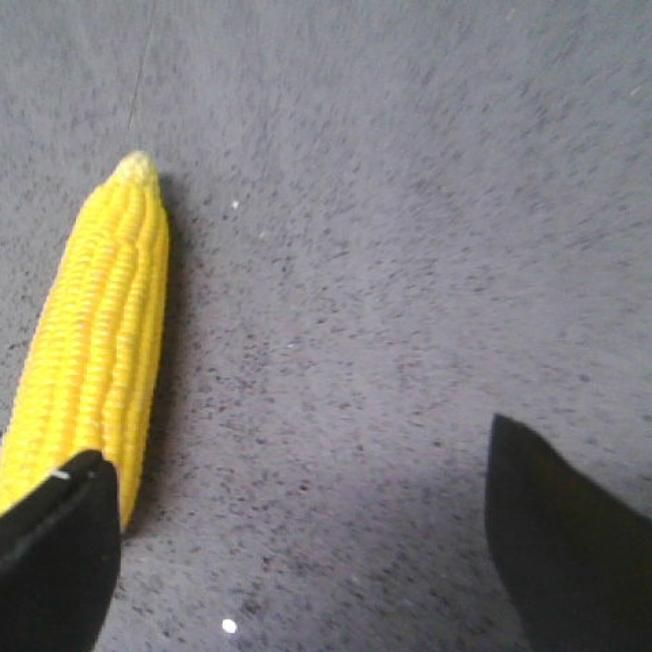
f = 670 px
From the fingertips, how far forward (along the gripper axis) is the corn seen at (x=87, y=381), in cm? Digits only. 12.0
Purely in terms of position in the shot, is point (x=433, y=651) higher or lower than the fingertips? lower
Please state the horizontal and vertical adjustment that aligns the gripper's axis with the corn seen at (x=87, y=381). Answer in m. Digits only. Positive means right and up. -0.078, -0.039
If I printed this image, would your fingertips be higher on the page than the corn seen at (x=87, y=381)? no
